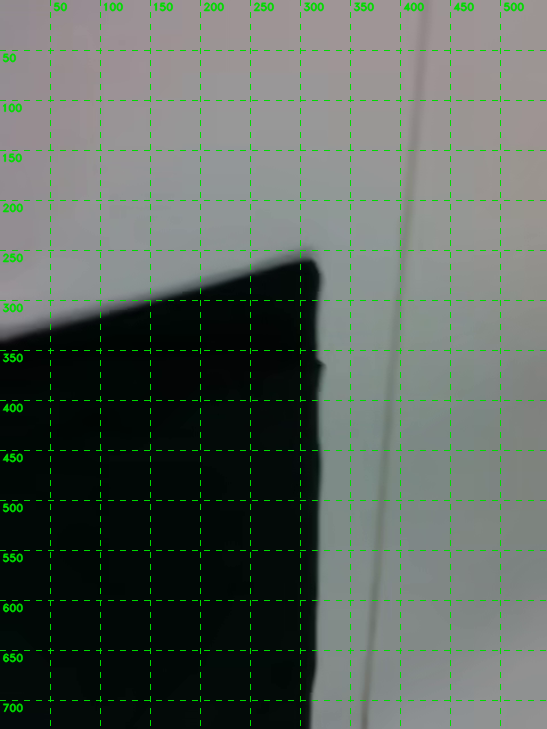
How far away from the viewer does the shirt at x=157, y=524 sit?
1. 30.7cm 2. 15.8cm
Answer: 1
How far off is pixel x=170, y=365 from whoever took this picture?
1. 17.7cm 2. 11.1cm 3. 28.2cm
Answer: 3
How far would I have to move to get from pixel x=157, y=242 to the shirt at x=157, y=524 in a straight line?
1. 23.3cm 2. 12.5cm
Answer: 2
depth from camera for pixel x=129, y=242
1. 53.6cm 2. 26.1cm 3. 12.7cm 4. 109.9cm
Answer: 2
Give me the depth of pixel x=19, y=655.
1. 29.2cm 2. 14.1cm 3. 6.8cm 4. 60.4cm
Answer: 1
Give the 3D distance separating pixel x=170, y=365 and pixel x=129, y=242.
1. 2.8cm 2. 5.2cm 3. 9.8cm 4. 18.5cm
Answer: 2
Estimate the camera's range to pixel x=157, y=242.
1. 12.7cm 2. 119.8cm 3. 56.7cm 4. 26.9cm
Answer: 4
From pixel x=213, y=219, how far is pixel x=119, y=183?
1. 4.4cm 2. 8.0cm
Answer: 1
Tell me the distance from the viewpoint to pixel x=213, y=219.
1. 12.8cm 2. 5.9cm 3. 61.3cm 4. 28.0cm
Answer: 4
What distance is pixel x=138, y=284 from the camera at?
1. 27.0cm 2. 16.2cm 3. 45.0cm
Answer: 1
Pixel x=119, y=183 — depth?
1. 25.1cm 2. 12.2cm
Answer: 1
